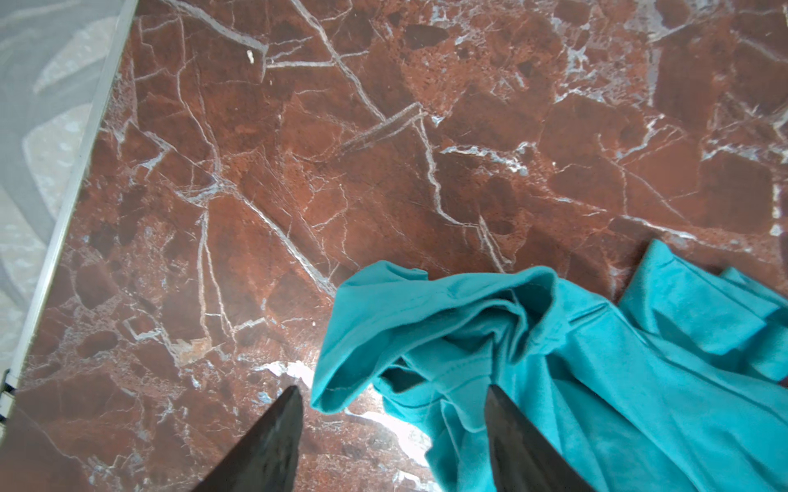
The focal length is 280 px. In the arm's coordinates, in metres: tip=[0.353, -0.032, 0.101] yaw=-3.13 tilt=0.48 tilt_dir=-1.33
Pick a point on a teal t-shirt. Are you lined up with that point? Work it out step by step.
Teal t-shirt: pixel (685, 405)
Going straight down, the gripper lands at: (405, 324)
Error right in the image ≈ 0.147 m
Error up in the image ≈ -0.028 m
Image right, in the arm's axes = (cos(yaw), sin(yaw)) = (cos(-3.13), sin(-3.13)) = (-1.000, -0.012)
Image up, in the arm's axes = (-sin(yaw), cos(yaw)) = (0.012, -1.000)
Move = error right * image right + error up * image up = 0.147 * (-1.000, -0.012) + (-0.028) * (0.012, -1.000) = (-0.147, 0.026) m
New position = tip + move = (0.353, -0.032) + (-0.147, 0.026) = (0.206, -0.006) m
Length of the move = sqrt((-0.147)^2 + 0.026^2) = 0.149 m
Lined up (within 0.02 m)? 0.149 >= 0.02, so no
